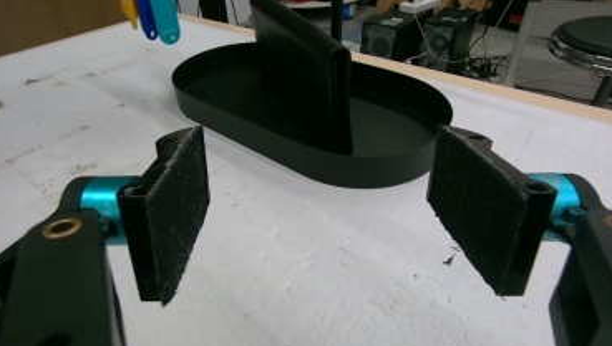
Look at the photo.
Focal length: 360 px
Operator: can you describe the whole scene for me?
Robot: a dark oval tray with a flat black item standing upright in it sits on a scuffed white table, with the two black gripper fingers in front of it. some yellow, blue and teal pieces poke in at the top left. behind the table there's a round stool, dark boxy equipment and some loose cables.
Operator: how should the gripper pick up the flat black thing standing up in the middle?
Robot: pinch its two flat sides near the top
Operator: Does the tray at pixel (390, 166) or the spot at (128, 83) sit farther from the camera? Answer in JSON.
Robot: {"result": "spot at (128, 83)"}
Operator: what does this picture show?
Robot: a gripper's two black fingers facing a dark oval tray that holds an upright flat black item on a white table.
Operator: Along the viewing direction, how far away is the spot at (102, 24)? Answer in mm. Answer in JSON.
Robot: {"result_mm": 1748}
